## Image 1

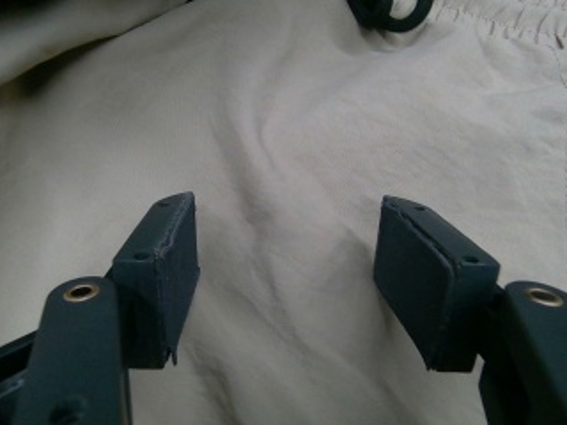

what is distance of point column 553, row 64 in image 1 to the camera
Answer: Estimated at 0.192 meters.
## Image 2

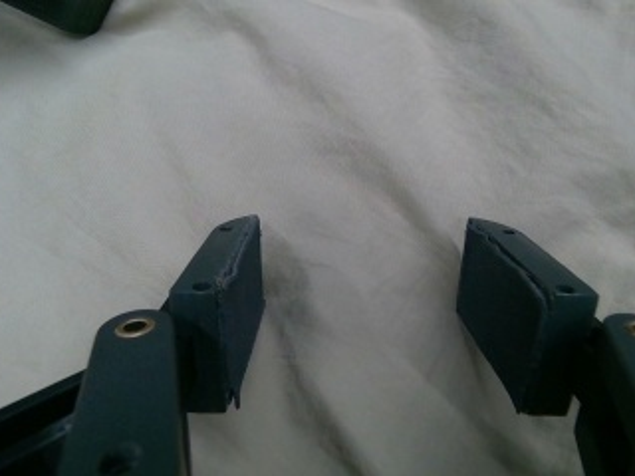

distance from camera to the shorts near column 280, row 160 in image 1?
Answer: 0.149 meters or so.
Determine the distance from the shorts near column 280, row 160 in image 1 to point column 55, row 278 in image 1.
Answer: Estimated: 0.087 meters.
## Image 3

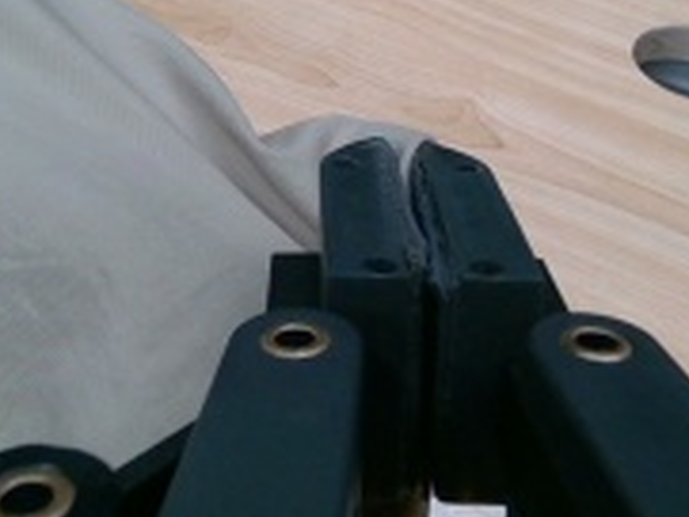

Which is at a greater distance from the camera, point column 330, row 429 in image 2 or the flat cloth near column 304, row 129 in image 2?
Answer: It would be the flat cloth near column 304, row 129 in image 2.
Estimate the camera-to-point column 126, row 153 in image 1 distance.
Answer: Around 0.145 meters.
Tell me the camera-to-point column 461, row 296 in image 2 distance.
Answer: It's 0.100 meters away.
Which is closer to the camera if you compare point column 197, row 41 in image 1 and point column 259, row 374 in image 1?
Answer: Point column 259, row 374 in image 1, by the look of it.
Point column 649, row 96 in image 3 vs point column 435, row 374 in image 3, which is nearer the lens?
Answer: Point column 435, row 374 in image 3, it seems.
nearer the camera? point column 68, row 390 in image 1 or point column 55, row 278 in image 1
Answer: Going with point column 68, row 390 in image 1.
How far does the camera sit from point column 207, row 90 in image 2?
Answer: The depth is 0.141 meters.
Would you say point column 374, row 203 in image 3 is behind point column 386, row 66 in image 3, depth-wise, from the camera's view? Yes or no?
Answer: No.
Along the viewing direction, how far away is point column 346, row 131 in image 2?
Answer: That's 0.127 meters.
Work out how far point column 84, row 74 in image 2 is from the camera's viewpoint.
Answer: That's 0.147 meters.
